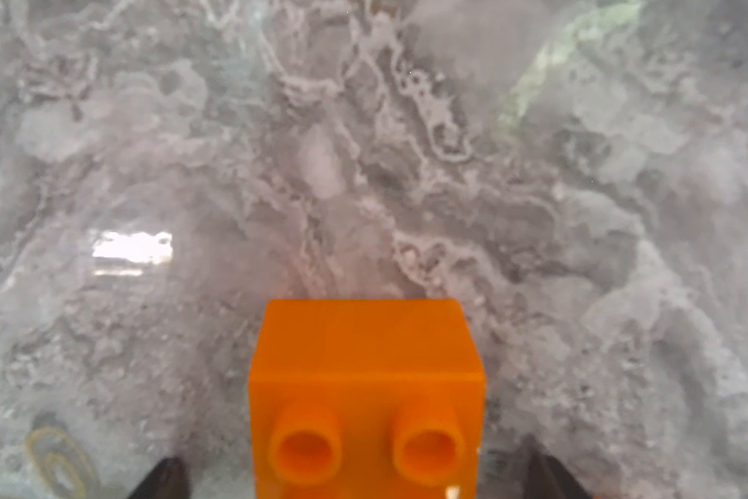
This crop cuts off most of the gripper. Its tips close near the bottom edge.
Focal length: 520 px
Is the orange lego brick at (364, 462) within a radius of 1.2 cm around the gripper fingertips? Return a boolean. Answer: false
